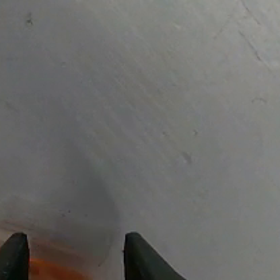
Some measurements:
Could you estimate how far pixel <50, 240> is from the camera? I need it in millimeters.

155mm, roughly.

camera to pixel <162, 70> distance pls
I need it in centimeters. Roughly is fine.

Looks like 14cm.

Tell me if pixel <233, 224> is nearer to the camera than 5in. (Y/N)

N.

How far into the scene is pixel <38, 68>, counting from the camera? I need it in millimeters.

Depth: 133mm.

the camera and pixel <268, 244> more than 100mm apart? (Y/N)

Y.

